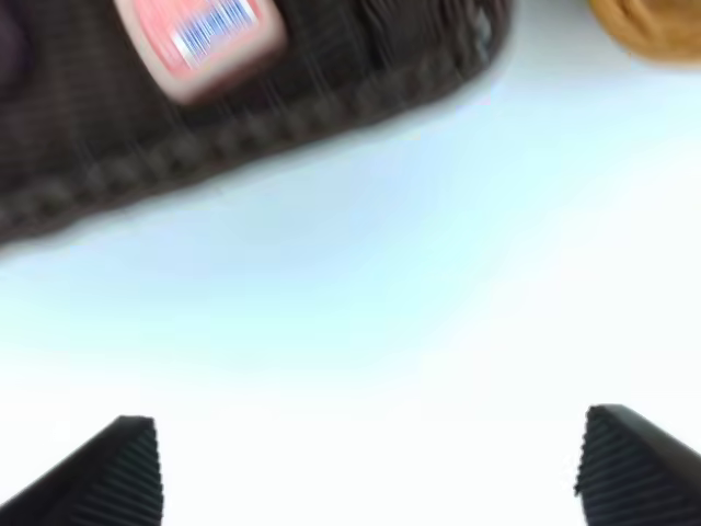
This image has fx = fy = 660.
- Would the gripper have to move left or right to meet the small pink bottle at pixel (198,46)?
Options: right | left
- left
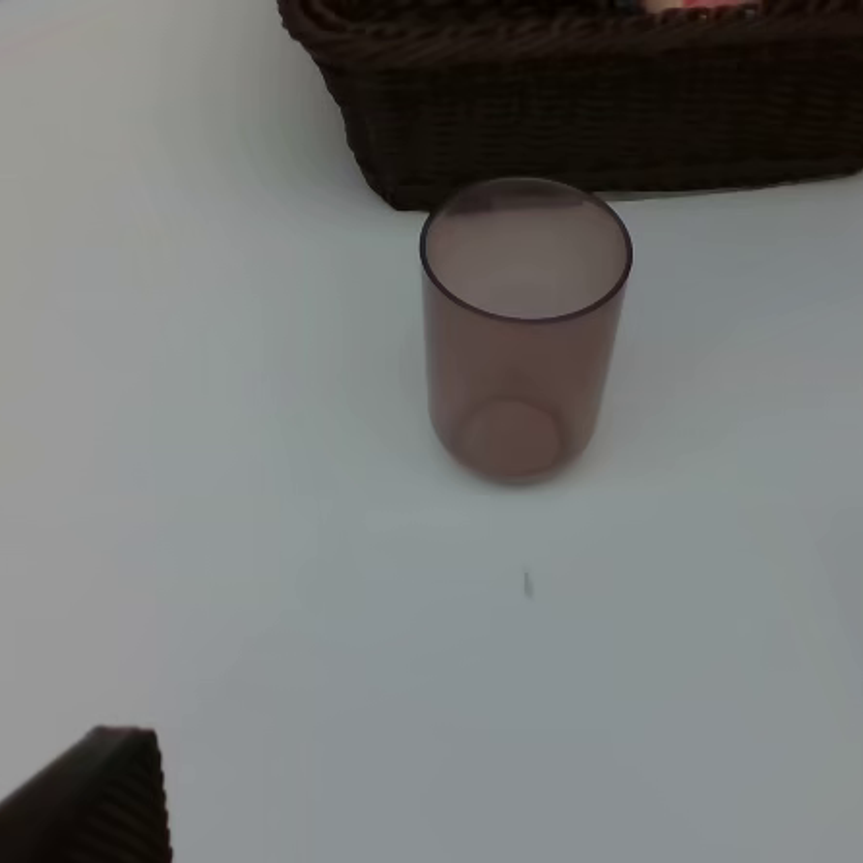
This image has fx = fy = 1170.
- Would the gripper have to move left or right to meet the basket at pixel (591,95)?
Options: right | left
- right
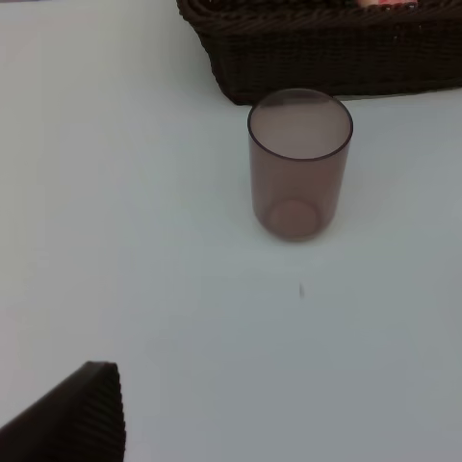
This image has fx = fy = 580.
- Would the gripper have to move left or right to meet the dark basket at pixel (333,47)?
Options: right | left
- right
